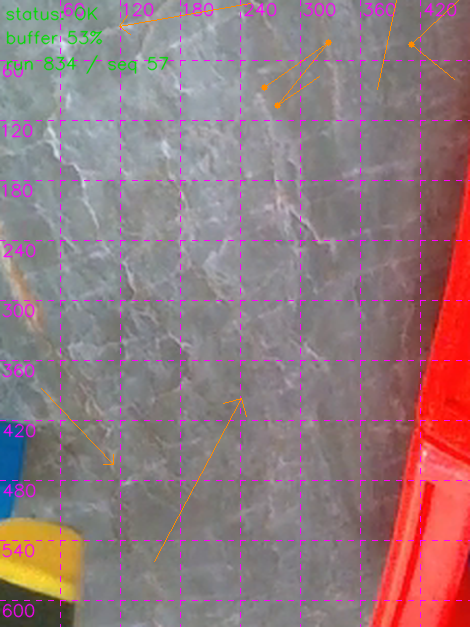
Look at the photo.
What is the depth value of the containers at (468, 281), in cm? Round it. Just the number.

24

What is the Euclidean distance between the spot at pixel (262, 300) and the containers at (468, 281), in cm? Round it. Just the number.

7

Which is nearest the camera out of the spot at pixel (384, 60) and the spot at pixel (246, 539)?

spot at pixel (384, 60)

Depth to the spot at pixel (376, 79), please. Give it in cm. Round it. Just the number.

23

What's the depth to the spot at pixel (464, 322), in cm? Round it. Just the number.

24

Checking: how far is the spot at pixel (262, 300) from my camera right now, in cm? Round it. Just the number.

27

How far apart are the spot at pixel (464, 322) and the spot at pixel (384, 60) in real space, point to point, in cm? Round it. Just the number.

8

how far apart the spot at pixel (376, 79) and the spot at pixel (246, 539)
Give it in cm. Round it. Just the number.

19

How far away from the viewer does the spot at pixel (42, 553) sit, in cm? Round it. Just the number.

19

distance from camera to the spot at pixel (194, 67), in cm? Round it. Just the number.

23

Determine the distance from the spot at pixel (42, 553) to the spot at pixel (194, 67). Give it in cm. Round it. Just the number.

13

